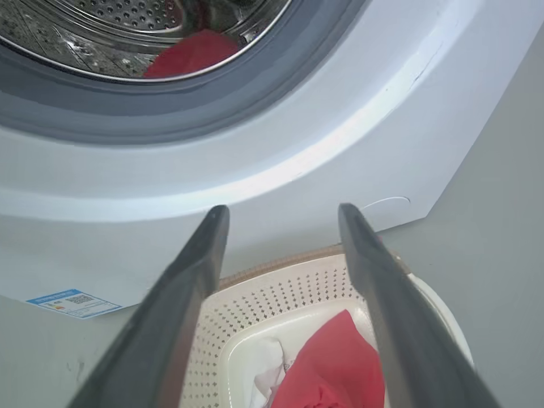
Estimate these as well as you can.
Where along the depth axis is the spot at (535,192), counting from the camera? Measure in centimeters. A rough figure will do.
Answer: The depth is 49 cm.
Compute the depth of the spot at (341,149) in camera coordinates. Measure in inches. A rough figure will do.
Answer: 11 in or so.
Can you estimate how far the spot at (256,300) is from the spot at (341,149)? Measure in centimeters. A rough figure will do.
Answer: Looks like 24 cm.
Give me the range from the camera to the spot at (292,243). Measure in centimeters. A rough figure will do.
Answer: I'd estimate 43 cm.
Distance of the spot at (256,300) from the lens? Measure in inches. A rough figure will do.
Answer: Somewhere near 15 in.
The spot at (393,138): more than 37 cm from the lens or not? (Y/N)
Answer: N.
